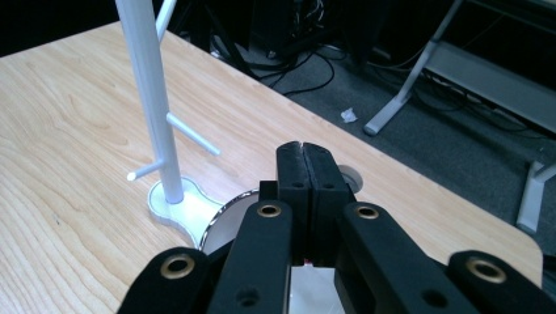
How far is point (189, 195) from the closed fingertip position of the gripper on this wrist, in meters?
0.241

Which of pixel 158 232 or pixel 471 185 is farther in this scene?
pixel 471 185

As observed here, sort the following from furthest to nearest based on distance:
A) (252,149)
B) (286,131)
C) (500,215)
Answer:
(500,215)
(286,131)
(252,149)

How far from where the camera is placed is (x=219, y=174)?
0.367m

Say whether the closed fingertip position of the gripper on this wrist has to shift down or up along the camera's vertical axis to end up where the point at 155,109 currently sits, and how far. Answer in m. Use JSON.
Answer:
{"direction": "up", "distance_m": 0.043}

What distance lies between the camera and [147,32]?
0.175 meters

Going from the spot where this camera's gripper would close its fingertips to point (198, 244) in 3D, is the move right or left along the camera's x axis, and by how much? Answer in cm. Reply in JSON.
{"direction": "left", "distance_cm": 8.9}

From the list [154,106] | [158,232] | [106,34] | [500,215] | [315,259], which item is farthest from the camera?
[500,215]

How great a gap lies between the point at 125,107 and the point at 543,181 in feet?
5.507

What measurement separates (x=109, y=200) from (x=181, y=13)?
1.316 meters

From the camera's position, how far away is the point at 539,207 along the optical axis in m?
1.202

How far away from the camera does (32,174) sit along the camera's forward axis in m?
0.332

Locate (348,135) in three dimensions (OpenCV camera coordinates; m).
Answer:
(0.109, -0.033, 0.442)

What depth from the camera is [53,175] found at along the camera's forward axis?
0.334 meters

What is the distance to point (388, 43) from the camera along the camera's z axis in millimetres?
1801

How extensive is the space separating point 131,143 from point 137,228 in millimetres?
128

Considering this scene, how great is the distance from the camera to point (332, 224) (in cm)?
8.2

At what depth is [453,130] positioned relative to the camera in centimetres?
148.2

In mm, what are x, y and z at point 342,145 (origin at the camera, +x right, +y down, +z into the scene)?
(97, -16, 426)

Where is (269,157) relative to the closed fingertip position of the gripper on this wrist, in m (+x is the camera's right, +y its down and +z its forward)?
(-0.020, -0.005, 0.282)

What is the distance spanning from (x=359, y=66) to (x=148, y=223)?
1.538 m

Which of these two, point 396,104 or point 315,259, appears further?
point 396,104

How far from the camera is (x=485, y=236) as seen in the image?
0.355 m

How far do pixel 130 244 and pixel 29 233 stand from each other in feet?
0.333

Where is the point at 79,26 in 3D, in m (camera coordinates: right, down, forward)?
(-0.715, -0.470, 1.020)

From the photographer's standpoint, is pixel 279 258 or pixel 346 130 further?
pixel 346 130

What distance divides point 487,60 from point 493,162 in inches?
19.22
